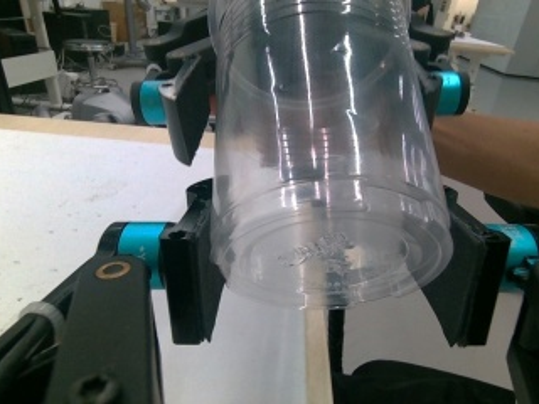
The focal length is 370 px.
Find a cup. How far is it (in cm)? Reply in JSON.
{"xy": [324, 169], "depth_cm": 7.4}
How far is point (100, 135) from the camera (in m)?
0.543
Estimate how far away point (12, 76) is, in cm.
188.5
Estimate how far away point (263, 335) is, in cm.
25.1
